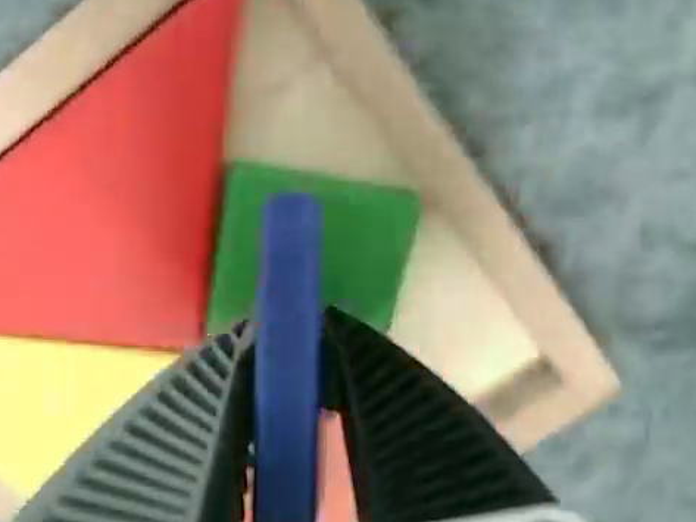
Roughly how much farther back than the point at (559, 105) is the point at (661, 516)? 36mm
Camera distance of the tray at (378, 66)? 113mm
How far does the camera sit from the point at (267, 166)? 120mm
